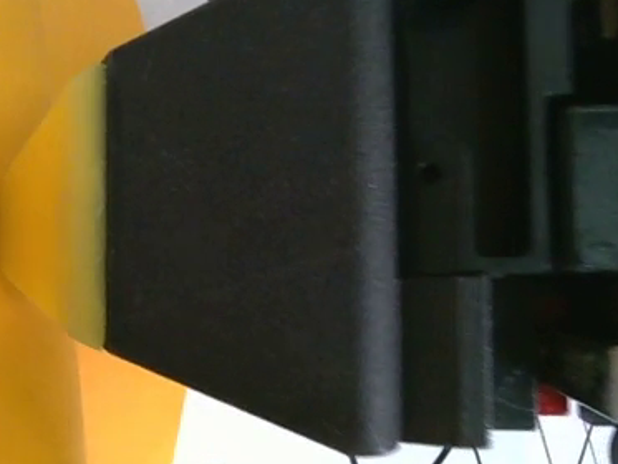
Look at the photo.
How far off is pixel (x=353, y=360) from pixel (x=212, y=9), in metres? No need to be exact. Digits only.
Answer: 0.04
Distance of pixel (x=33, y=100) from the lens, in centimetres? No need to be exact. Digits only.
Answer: 13
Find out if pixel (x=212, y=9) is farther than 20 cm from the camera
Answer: no
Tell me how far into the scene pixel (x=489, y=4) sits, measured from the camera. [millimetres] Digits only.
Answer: 80
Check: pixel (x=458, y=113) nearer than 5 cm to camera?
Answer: no
